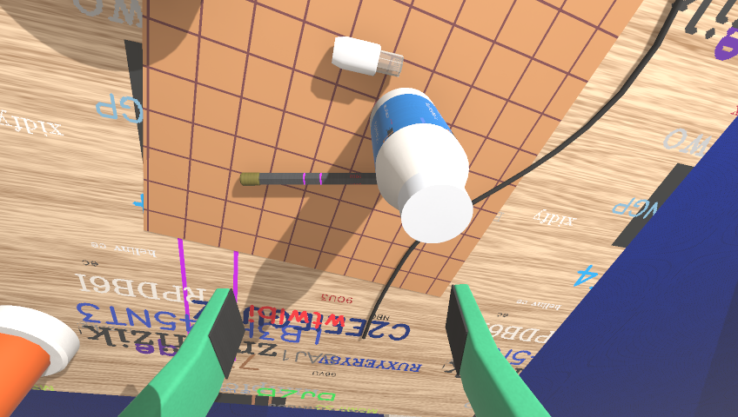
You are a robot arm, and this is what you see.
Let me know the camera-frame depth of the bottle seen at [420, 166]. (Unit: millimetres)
I'd estimate 147 millimetres.
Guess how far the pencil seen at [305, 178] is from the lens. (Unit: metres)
The pencil seen at [305, 178] sits about 0.246 metres away.
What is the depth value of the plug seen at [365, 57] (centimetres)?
19.7 centimetres or so.
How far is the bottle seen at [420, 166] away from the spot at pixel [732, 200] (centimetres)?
They're about 196.0 centimetres apart.
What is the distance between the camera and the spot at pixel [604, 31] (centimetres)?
The camera is 20.8 centimetres from the spot at pixel [604, 31].
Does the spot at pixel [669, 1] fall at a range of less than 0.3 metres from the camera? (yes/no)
yes
